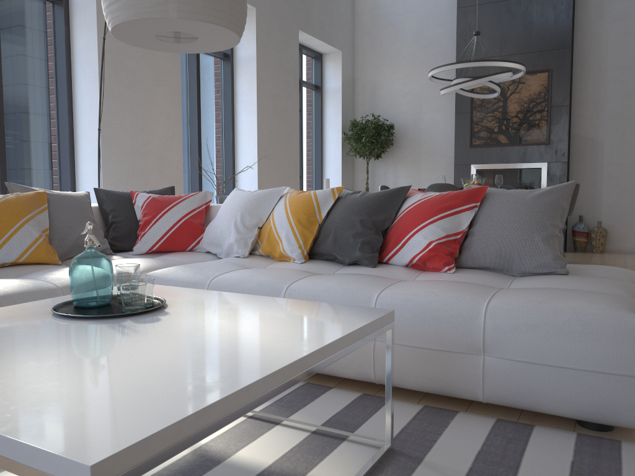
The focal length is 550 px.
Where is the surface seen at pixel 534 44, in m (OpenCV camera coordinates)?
(2.90, -2.57, 7.33)

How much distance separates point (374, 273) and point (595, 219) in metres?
5.97

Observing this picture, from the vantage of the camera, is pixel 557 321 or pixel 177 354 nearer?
pixel 177 354

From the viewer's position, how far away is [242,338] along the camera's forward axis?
1339 mm

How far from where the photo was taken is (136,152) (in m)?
5.02

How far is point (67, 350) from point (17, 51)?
4.15 meters

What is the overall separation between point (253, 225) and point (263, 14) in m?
4.42

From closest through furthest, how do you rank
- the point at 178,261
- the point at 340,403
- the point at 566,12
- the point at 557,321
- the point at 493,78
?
1. the point at 557,321
2. the point at 340,403
3. the point at 178,261
4. the point at 493,78
5. the point at 566,12

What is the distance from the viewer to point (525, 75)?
7396mm

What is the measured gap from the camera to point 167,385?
3.31 ft

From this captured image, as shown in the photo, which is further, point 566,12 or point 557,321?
point 566,12

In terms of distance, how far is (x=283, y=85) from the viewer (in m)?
7.13

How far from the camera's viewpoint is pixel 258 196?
322cm

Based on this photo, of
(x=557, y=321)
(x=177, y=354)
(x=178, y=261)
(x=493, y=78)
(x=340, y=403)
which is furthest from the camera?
(x=493, y=78)

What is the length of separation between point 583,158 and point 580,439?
21.4 ft

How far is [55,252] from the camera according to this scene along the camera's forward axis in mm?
2911

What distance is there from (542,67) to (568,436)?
21.7 feet

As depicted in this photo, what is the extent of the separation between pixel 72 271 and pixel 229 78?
17.9 ft

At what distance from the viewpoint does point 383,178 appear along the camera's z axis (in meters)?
8.84

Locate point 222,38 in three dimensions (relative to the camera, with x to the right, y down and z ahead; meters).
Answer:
(-0.41, -0.86, 2.37)

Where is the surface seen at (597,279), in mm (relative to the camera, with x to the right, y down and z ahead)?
(1157, 173, 2272)

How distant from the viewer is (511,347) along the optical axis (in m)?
1.86

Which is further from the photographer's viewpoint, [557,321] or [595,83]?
[595,83]
